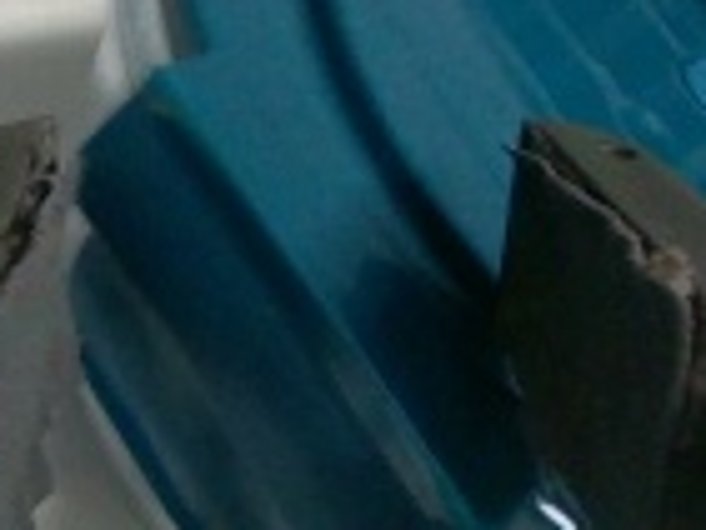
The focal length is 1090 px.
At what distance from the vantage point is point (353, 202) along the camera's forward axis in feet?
0.338

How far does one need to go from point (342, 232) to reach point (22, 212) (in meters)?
0.029

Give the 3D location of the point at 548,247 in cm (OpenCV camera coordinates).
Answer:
(1.6, -0.2, 9.7)

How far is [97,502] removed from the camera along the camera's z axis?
0.509 feet

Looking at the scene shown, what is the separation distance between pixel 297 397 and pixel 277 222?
15mm

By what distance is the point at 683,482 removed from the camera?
8.1cm

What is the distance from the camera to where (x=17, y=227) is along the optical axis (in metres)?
0.084

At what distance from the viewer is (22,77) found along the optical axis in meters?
0.188

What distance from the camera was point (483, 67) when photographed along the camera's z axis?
0.515ft

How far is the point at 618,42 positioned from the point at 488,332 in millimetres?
101

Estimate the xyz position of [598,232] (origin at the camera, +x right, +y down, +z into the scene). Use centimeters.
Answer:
(1.9, -0.3, 9.0)

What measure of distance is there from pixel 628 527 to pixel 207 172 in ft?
0.141

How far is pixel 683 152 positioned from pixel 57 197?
0.395 feet

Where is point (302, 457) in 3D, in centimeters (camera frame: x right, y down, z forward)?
(-0.5, 1.6, 9.3)

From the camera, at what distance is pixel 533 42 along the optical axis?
0.175 metres

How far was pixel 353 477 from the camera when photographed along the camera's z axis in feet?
0.297

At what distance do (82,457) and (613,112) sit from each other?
0.098m

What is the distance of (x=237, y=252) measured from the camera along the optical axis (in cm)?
9.3
